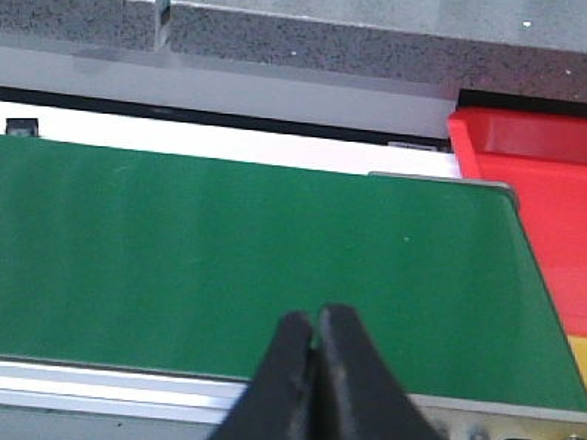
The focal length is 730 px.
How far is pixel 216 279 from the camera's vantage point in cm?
29.4

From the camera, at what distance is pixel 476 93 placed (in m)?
0.530

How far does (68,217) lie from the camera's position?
1.052 ft

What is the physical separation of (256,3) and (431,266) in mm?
284

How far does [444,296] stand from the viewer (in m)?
0.297

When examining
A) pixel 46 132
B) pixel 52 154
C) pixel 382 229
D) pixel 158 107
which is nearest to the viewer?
pixel 382 229

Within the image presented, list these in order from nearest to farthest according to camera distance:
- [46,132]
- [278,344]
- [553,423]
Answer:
[278,344]
[553,423]
[46,132]

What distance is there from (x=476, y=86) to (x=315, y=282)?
278mm

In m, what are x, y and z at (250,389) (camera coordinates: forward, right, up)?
(0.090, -0.005, -0.020)

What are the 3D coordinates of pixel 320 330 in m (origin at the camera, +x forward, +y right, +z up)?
(0.106, 0.004, -0.016)

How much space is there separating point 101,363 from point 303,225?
114mm

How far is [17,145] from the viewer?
367 millimetres

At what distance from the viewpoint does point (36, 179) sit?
13.50 inches

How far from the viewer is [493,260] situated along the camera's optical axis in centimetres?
32.0

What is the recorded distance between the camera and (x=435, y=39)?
1.635 feet

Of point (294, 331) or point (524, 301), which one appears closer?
point (294, 331)

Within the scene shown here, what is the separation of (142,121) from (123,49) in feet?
0.189

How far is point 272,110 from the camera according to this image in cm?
55.8

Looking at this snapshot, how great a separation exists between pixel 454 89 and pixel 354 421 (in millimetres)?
472

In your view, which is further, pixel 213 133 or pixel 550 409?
pixel 213 133

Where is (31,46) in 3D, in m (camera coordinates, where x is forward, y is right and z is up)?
(0.535, -0.192, 0.128)

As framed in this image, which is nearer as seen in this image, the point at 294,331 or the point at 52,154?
the point at 294,331

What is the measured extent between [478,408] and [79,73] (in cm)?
41.8
